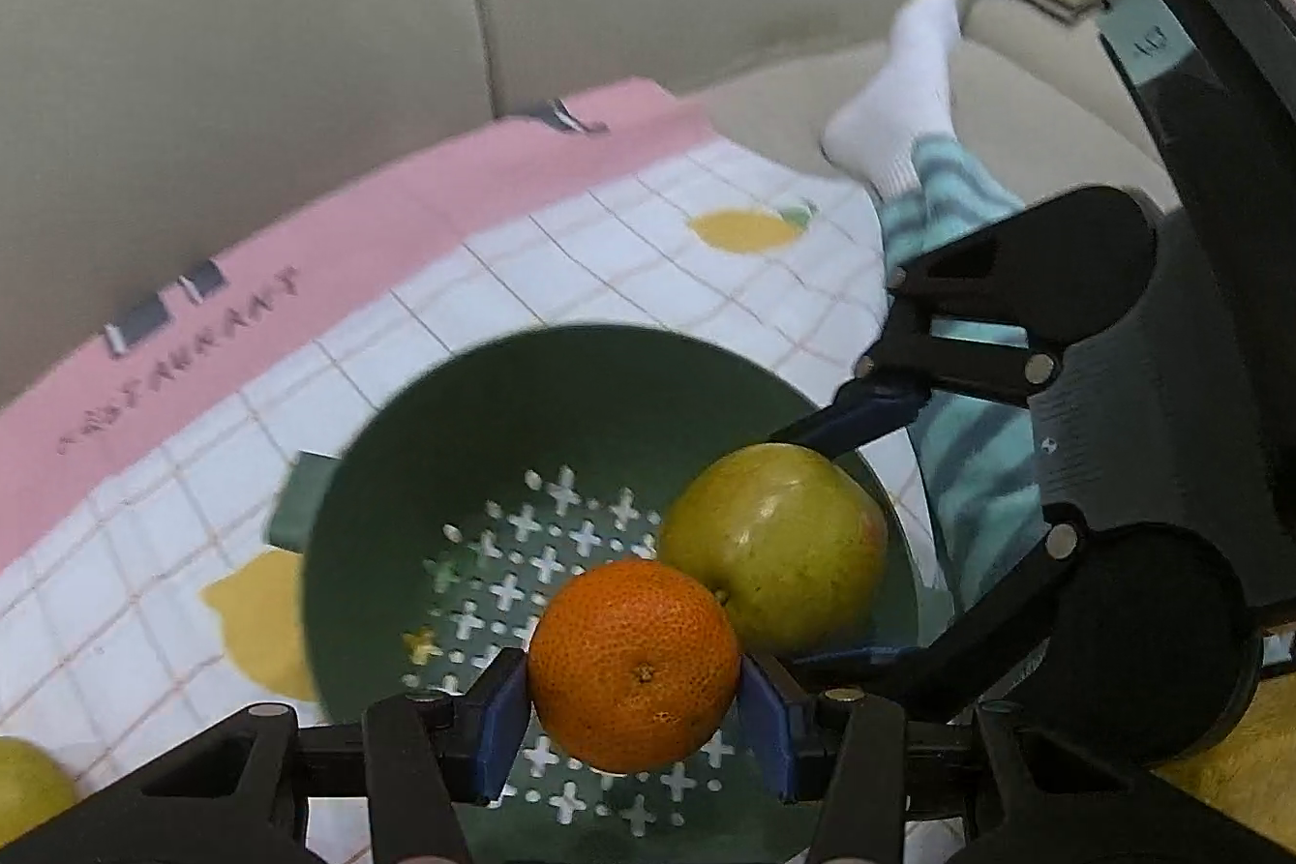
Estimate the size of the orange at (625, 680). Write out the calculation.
True span ≈ 4.3 cm
Opposite edges: (585, 761), (679, 572)
Span in the image = sqrt((679 - 585)^2 + (761 - 572)^2) = 211 px
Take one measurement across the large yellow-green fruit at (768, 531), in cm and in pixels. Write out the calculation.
True span ≈ 5.7 cm
Opposite edges: (707, 468), (858, 622)
Span in the image = sqrt((858 - 707)^2 + (622 - 468)^2) = 216 px
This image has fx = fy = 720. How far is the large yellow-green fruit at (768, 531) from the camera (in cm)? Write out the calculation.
Distance = focal length * true span / span in the image = 720 * 5.7 / 216 = 19.0 cm
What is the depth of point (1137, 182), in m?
0.58
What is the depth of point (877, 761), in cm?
8.2
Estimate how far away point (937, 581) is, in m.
0.30
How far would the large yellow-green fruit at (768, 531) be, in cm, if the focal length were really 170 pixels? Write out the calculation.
Distance = focal length * true span / span in the image = 170 * 5.7 / 216 = 4.5 cm
